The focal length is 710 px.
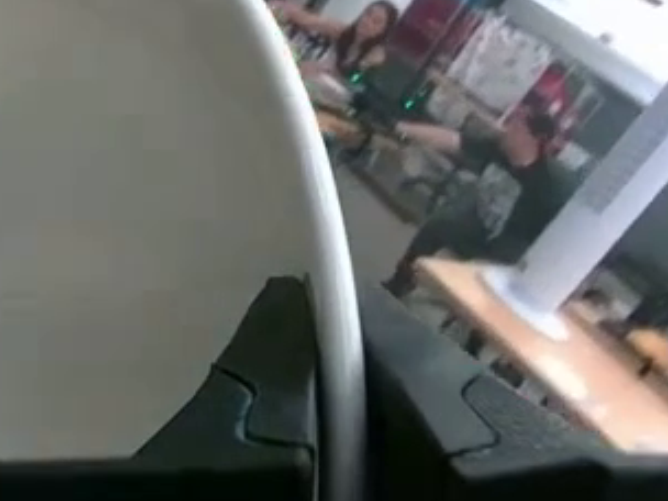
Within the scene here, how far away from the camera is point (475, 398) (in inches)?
2.82

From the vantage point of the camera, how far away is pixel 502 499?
0.050 m

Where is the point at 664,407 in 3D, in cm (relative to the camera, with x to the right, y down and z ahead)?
(90.0, 42.5, 207.4)

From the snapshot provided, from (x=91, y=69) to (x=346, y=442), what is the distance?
0.107m

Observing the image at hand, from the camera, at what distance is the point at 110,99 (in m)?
0.148

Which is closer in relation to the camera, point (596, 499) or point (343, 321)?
point (596, 499)

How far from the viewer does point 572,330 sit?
7.043 feet

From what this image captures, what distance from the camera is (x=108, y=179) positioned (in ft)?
0.497

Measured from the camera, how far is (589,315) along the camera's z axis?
2.402m

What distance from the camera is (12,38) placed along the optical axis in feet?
0.519

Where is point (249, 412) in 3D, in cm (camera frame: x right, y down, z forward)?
(-0.8, 1.5, 6.7)

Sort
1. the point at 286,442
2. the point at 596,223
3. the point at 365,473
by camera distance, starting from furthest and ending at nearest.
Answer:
the point at 596,223
the point at 365,473
the point at 286,442

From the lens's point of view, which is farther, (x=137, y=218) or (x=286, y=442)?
(x=137, y=218)

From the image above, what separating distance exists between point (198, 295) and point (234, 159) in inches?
1.10

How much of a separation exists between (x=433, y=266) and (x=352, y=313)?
71.75 inches

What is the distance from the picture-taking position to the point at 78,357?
15.7cm

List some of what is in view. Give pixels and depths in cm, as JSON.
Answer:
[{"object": "white plate", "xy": [56, 216], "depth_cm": 16.0}]

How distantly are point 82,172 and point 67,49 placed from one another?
2.8cm
